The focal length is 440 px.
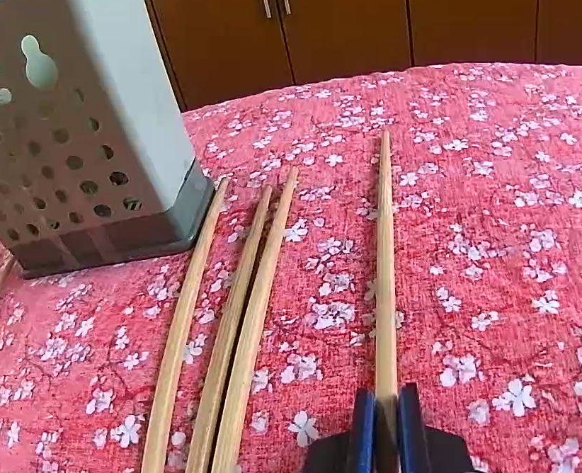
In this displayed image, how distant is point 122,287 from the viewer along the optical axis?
0.637ft

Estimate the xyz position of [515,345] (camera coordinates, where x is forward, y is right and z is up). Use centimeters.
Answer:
(12.2, 7.0, -3.4)

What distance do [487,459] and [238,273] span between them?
114mm

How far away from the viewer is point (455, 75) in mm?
283

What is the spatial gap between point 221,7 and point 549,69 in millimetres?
1152

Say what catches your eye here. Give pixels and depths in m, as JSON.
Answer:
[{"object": "chopstick", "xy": [385, 272], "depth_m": 0.156}, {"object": "holder", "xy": [55, 130], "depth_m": 0.164}]

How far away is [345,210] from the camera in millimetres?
194

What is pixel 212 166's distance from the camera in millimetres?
256

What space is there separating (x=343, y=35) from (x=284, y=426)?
4.278 feet

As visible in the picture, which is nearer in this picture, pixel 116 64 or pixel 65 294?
pixel 116 64

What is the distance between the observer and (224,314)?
0.525ft

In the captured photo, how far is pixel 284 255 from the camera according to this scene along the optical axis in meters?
0.181

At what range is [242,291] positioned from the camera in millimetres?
167

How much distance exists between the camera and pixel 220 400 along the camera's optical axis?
5.34 inches

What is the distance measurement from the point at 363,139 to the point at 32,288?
0.206m

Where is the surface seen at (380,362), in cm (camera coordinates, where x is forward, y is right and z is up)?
(12.9, 2.7, -3.9)

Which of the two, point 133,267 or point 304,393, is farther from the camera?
point 133,267

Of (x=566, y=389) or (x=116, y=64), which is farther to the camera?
(x=116, y=64)
